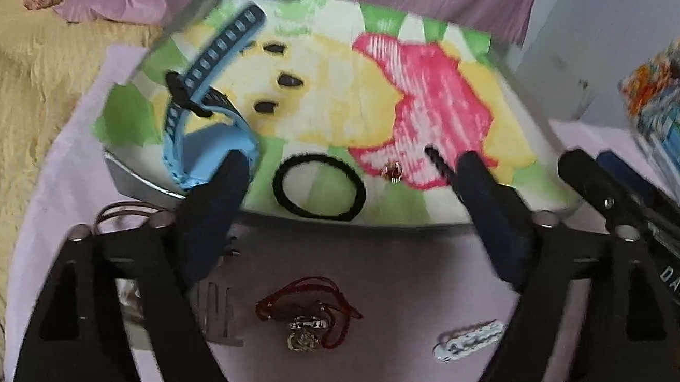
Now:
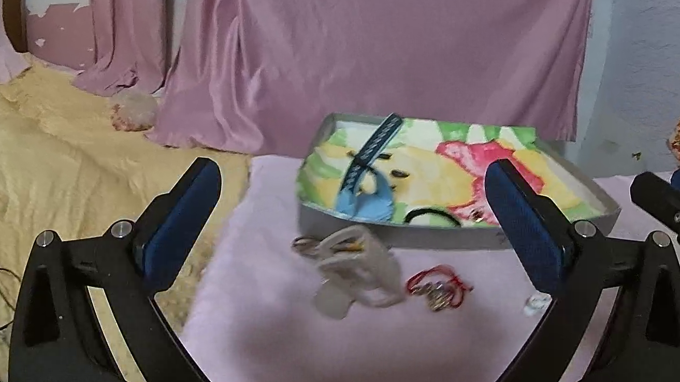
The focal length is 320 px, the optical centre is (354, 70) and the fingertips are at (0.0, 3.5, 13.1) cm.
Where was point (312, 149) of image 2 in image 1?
[165, 39]
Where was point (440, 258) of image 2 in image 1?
[320, 260]
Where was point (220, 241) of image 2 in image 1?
[27, 209]
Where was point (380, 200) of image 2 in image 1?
[240, 139]
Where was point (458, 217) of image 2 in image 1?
[363, 171]
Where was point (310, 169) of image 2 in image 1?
[149, 74]
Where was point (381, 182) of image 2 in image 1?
[232, 117]
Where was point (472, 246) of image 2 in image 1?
[374, 239]
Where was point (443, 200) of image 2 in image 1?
[346, 135]
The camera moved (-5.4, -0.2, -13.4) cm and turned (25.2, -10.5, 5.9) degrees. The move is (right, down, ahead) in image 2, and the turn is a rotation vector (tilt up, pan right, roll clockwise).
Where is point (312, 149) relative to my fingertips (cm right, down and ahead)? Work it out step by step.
In image 1: (165, 39)
Lens distortion: too large to triangulate
Depth ≈ 35.4 cm
Right of the camera ≈ -4.8 cm
Down from the camera ≈ 9.0 cm
Offset = (right, down, depth) − fingertips = (-4.8, 9.0, 35.4) − (0.0, 3.5, 13.1) = (-4.8, 5.5, 22.3) cm
Between the fingers? no
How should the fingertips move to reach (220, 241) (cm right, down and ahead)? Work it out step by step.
In image 1: (27, 209)
Lens distortion: too large to triangulate
Depth ≈ 21.4 cm
Right of the camera ≈ -10.7 cm
Down from the camera ≈ 13.8 cm
Offset = (right, down, depth) − fingertips = (-10.7, 13.8, 21.4) − (0.0, 3.5, 13.1) = (-10.7, 10.3, 8.3) cm
Between the fingers? no
